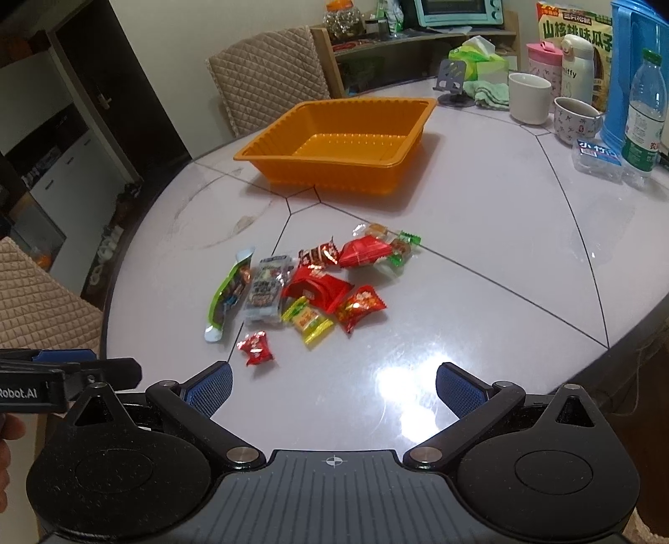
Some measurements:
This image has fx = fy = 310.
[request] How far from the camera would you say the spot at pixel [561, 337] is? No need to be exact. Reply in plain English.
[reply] The depth is 230 mm.
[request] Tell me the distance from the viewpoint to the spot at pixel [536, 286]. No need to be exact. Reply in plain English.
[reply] It's roughly 267 mm from the lens.
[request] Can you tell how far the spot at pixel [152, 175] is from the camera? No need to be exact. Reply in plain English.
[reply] Looks like 2676 mm.
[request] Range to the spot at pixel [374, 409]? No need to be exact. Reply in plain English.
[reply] 245 mm or so.
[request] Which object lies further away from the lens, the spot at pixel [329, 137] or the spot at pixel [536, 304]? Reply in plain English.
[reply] The spot at pixel [329, 137] is the more distant one.
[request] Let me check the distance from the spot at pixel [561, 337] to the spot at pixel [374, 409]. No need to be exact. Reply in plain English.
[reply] Estimated: 185 mm.
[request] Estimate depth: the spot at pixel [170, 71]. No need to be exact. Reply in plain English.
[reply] About 1025 mm from the camera.
